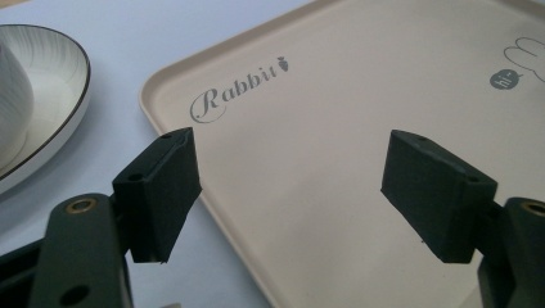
Q: Quick one: point (462, 231) nearer the lens than point (55, 126)? Answer yes or no.
A: yes
Q: camera to point (70, 213) distance pls
A: approx. 68 millimeters
Q: Tell me whether point (76, 123) is closer to the camera than point (180, 159). Answer yes or no.
A: no
Q: Please tell me the depth of point (518, 98) as seen from the camera.
A: approx. 228 millimeters
Q: Could you tell me how far apart point (70, 213) and point (180, 159) really are?
A: approx. 33 millimeters
Q: From where this photo was taken, how far away is point (46, 193)?
A: approx. 188 millimeters
